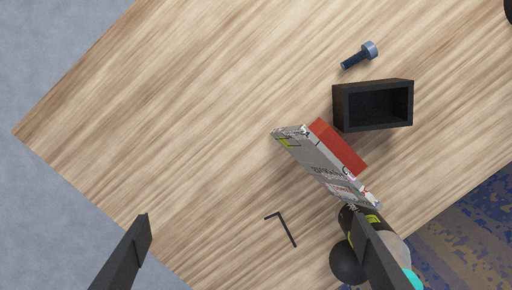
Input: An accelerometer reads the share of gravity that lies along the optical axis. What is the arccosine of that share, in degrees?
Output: 16
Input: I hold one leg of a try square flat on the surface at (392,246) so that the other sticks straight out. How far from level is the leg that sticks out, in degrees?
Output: 24
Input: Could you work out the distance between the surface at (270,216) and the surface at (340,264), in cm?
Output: 12
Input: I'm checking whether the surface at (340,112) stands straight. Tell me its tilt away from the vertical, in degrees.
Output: 0
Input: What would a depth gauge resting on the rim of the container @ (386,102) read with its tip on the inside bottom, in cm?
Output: 4
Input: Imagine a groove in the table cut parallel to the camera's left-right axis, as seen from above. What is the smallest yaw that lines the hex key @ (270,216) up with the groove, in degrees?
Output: 64
